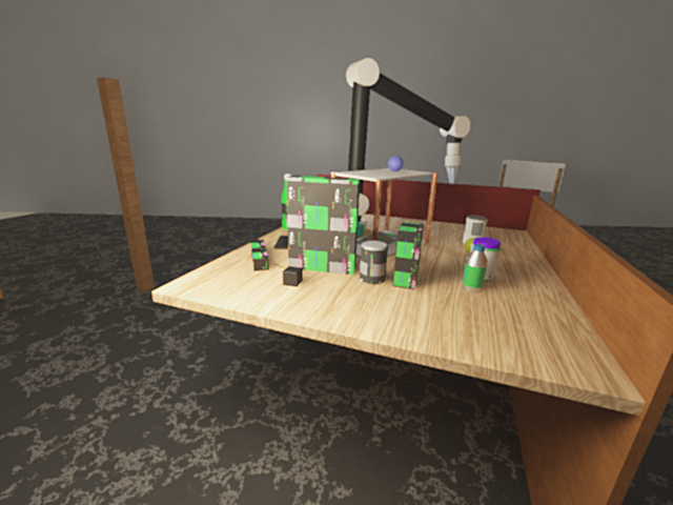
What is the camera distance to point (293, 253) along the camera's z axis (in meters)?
1.01

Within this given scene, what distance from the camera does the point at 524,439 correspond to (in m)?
1.13

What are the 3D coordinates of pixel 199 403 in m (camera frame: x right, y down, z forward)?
(-0.537, 0.590, 1.299)

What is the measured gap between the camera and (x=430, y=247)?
1262 mm

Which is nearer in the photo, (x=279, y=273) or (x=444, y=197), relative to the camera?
(x=279, y=273)

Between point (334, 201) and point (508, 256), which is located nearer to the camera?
point (334, 201)

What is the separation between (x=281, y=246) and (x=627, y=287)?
0.95 metres

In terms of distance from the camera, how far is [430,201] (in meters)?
1.26

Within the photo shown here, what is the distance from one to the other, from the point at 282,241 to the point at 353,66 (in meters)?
0.71

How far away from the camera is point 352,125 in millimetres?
1330

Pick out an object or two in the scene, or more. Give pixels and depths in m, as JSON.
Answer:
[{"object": "cube", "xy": [292, 276], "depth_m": 0.897}, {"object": "box", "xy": [323, 223], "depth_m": 0.960}, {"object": "can", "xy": [474, 227], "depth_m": 1.260}]

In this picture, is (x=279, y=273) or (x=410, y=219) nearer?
(x=279, y=273)

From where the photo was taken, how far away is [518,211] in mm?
1527

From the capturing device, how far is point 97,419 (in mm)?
1216

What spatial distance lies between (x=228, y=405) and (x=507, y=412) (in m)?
1.09

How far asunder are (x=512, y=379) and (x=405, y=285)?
36.5 centimetres

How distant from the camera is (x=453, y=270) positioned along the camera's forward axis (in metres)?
1.05

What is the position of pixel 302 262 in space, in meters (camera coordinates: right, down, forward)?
(-0.104, 0.030, 1.013)
